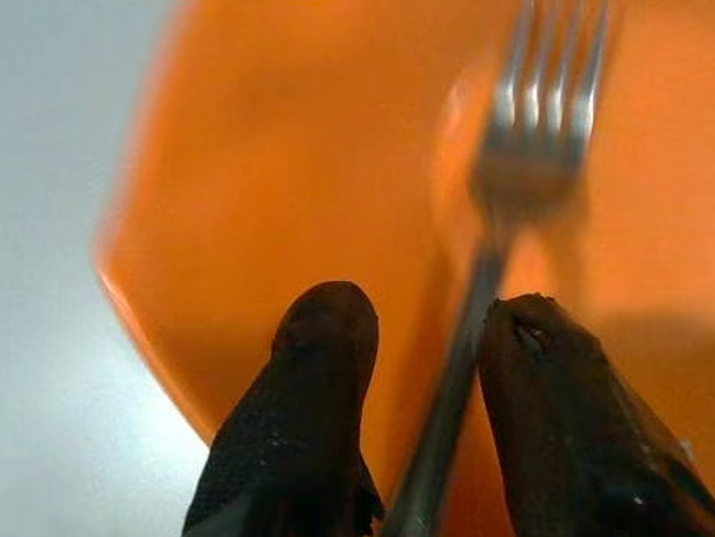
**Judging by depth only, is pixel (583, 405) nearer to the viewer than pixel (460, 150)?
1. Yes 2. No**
1

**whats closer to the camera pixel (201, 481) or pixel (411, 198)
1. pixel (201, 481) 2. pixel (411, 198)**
1

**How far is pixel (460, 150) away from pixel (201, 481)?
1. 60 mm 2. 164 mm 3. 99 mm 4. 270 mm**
3

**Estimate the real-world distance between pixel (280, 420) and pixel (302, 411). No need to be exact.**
3 mm.

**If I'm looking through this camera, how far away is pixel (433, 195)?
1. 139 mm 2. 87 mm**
1

